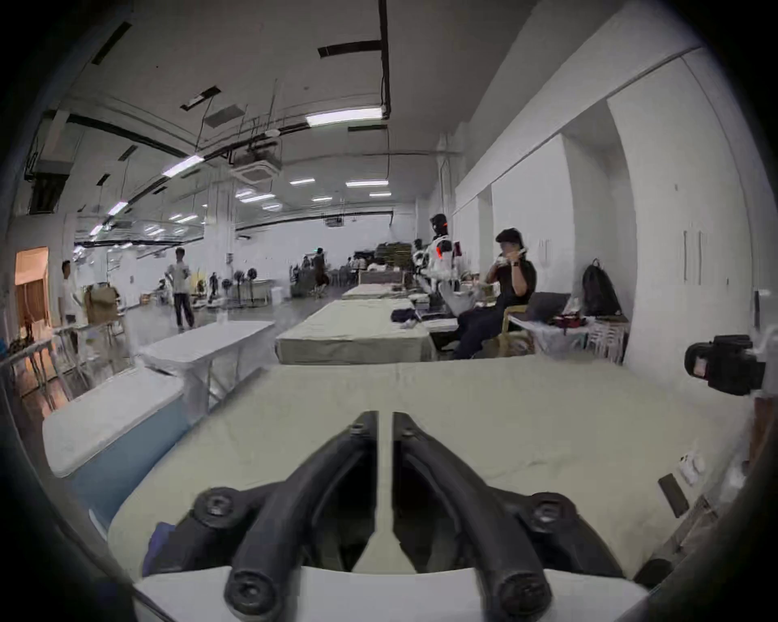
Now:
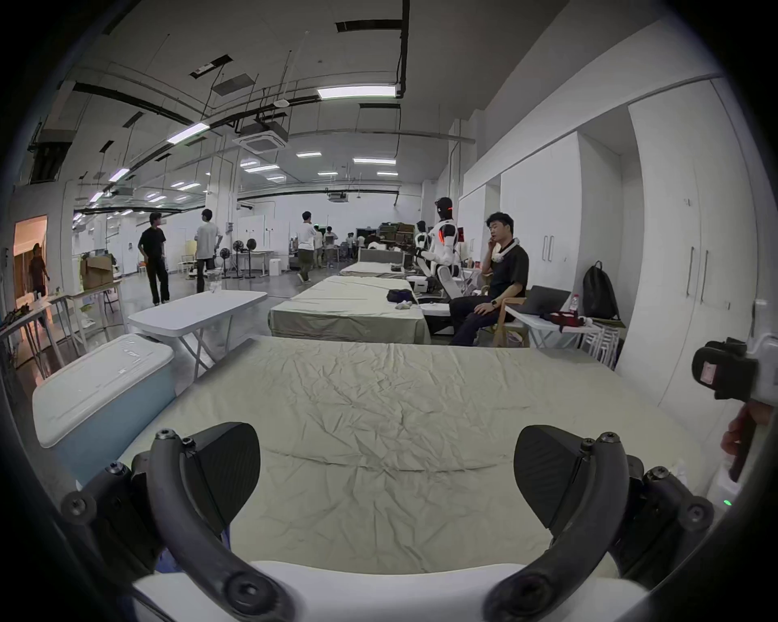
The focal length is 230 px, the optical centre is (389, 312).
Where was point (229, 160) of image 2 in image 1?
[224, 191]
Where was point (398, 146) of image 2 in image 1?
[389, 167]
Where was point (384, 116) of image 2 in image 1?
[373, 137]
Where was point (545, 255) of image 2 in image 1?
[542, 260]
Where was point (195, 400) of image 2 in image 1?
[209, 431]
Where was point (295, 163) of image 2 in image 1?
[289, 191]
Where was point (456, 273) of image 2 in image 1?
[457, 288]
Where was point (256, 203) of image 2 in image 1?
[254, 232]
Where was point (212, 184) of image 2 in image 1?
[210, 216]
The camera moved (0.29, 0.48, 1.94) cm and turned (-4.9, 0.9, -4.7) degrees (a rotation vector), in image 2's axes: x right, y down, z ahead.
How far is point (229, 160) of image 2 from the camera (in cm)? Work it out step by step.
In image 1: (224, 191)
Lens distortion: too large to triangulate
Estimated depth: about 563.4 cm
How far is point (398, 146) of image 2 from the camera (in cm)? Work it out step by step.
In image 1: (389, 167)
Lens distortion: too large to triangulate
Estimated depth: about 620.7 cm
